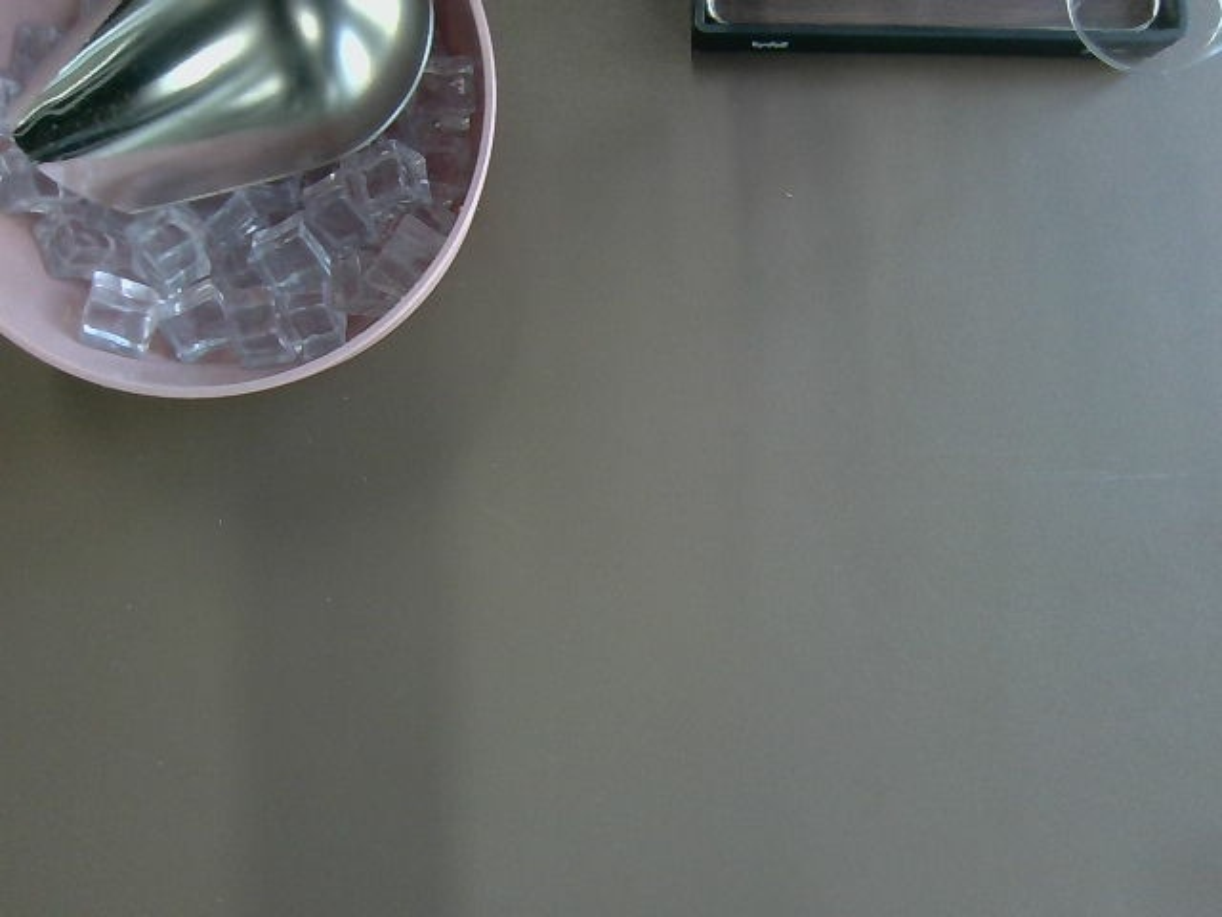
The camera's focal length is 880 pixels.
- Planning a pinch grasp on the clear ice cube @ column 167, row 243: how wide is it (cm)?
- Around 2.6 cm across.
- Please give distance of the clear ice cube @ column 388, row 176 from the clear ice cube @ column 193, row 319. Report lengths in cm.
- Close to 9.2 cm.
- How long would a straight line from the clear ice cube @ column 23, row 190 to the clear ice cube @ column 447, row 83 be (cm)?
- Looks like 16.0 cm.
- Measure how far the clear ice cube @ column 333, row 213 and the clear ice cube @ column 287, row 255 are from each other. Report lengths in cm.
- About 2.3 cm, straight-line.
